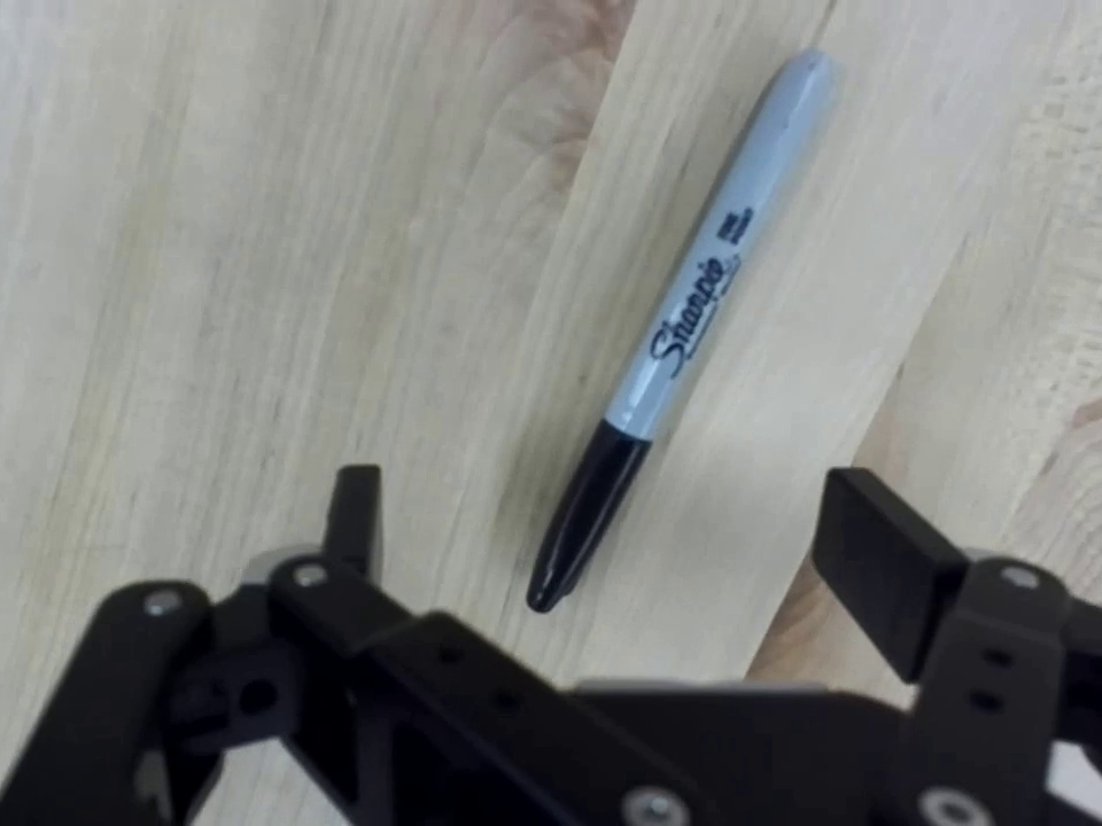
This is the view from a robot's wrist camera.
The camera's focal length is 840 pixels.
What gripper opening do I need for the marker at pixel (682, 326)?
Approx. 12 mm.
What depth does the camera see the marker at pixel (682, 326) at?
Approx. 182 mm.
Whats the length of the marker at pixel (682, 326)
Approx. 137 mm.
